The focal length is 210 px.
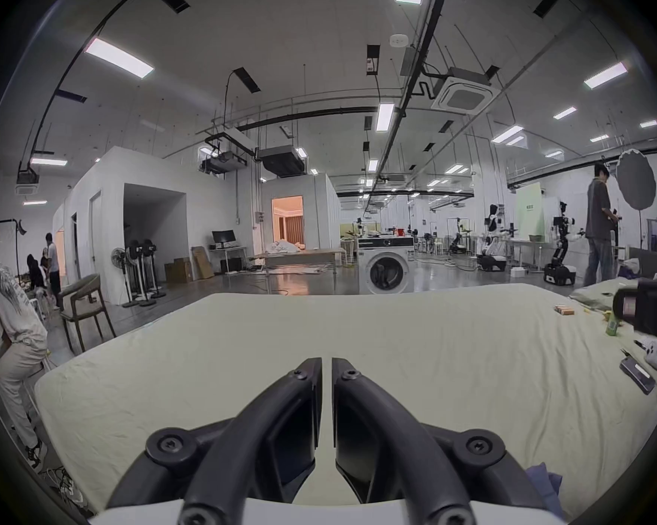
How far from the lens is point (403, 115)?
3889 mm

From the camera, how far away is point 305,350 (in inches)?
21.63

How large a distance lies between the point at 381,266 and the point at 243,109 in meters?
6.253

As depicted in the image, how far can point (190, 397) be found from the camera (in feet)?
1.038

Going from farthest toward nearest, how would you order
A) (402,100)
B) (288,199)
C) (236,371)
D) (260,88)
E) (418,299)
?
(288,199) → (260,88) → (402,100) → (418,299) → (236,371)

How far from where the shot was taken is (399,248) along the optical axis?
2068 mm

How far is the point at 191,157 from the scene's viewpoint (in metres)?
6.222

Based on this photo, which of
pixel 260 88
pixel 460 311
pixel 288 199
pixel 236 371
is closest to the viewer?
pixel 236 371

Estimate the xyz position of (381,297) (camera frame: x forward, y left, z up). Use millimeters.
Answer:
(1015, -262, -171)

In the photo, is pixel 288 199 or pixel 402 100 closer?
pixel 402 100

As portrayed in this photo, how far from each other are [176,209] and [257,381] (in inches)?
234.97

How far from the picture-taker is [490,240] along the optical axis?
406.8 cm

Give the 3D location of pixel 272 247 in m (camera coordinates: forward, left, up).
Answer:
(2.350, 0.641, 0.167)

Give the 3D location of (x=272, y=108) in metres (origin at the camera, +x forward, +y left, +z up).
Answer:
(5.209, 1.704, 4.736)

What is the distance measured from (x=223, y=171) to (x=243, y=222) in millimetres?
1889

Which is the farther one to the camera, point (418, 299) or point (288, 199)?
point (288, 199)

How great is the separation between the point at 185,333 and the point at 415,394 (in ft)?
2.404

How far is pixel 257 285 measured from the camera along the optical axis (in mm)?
4142

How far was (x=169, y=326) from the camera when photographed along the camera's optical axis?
2.135 feet

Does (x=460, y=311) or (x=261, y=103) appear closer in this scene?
(x=460, y=311)

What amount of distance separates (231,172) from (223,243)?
264.2cm

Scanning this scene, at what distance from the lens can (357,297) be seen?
1.038 m

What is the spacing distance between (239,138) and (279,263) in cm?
384.5
